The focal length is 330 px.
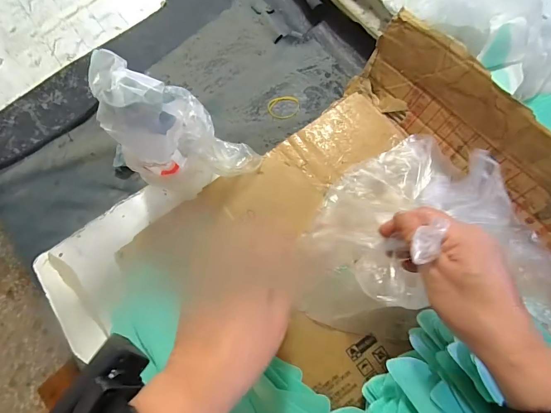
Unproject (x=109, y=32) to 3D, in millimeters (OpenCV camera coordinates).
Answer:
(-272, -285, 539)

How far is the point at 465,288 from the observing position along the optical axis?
23.1 centimetres

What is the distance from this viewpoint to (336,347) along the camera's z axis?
38.9cm

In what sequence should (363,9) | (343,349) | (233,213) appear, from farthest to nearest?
(363,9) → (233,213) → (343,349)

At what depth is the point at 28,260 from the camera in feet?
1.47

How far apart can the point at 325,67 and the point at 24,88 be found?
46.9cm

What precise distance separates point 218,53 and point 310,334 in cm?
43.9

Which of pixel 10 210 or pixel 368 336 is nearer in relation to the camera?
pixel 368 336

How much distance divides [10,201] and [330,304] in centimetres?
46.2

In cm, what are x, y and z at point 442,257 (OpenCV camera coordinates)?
(12.7, 3.9, 25.1)

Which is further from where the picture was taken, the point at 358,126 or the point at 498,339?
the point at 358,126

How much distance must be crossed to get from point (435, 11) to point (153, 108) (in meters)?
0.38

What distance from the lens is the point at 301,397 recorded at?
14.31 inches

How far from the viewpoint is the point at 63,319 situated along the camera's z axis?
0.42 meters

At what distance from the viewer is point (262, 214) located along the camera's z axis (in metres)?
0.43

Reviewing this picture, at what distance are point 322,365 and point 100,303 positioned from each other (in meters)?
0.29

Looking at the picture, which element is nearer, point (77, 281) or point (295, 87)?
point (77, 281)

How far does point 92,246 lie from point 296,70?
0.39m

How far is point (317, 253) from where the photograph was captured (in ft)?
1.36

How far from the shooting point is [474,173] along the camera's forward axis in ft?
0.96

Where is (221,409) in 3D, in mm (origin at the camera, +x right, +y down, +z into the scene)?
(-35, 133, 215)

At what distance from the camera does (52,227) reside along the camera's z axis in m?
0.45

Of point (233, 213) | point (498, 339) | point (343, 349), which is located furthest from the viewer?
point (233, 213)
